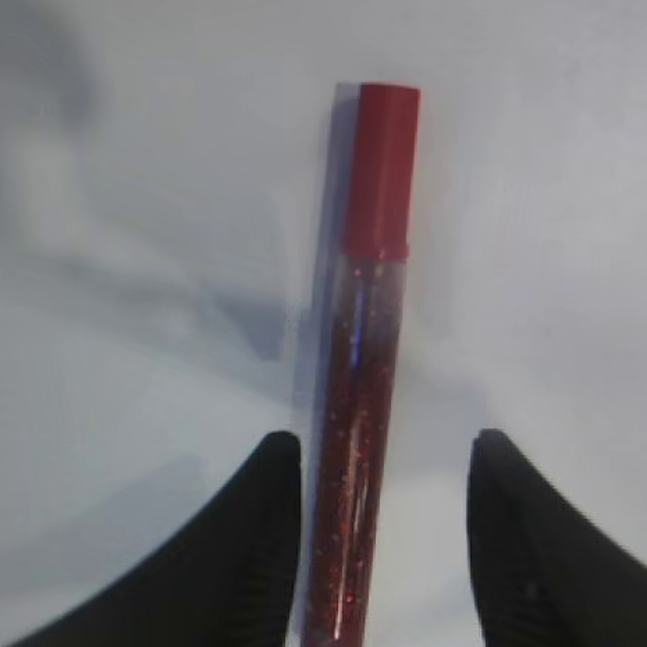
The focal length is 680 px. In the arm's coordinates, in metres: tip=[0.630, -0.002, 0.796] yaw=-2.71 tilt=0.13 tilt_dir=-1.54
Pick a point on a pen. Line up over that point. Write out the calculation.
Pen: at (368, 292)
Where the gripper would land: (380, 435)
Error right in the image ~ -0.002 m
Error up in the image ~ 0.029 m
Image right, in the arm's axes = (cos(yaw), sin(yaw)) = (cos(-2.71), sin(-2.71)) = (-0.908, -0.418)
Image up, in the arm's axes = (-sin(yaw), cos(yaw)) = (0.418, -0.908)
Move = error right * image right + error up * image up = -0.002 * (-0.908, -0.418) + 0.029 * (0.418, -0.908) = (0.014, -0.025) m
Goal = tip + move = (0.630, -0.002) + (0.014, -0.025) = (0.644, -0.027) m
Length of the move = sqrt(0.014**2 + (-0.025)**2) = 0.029 m
Already lined up (within 0.02 m)? 0.029 >= 0.02, so no
